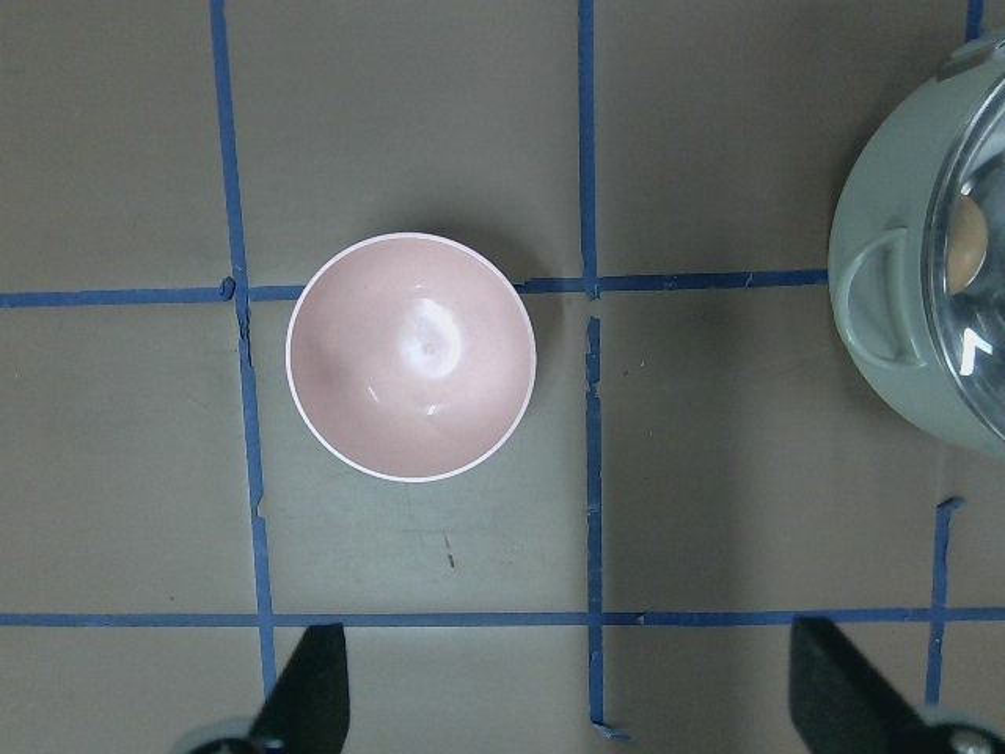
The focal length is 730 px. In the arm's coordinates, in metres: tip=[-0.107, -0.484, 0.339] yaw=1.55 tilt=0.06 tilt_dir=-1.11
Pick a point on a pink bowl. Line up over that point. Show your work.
Pink bowl: at (413, 357)
Where the gripper would land: (549, 397)
Gap right in the picture ≈ -0.092 m
Gap up in the picture ≈ 0.029 m
Picture right, in the arm's axes = (cos(yaw), sin(yaw)) = (cos(1.55), sin(1.55)) = (0.021, 1.000)
Picture up, in the arm's axes = (-sin(yaw), cos(yaw)) = (-1.000, 0.021)
Move = gap right × picture right + gap up × picture up = -0.092 × (0.021, 1.000) + 0.029 × (-1.000, 0.021) = (-0.031, -0.091) m
Target = tip + move = (-0.107, -0.484) + (-0.031, -0.091) = (-0.138, -0.575) m
Length of the move = √((-0.031)² + (-0.091)²) = 0.096 m
Lined up before the move (within 0.02 m)? 0.096 ≥ 0.02, so no
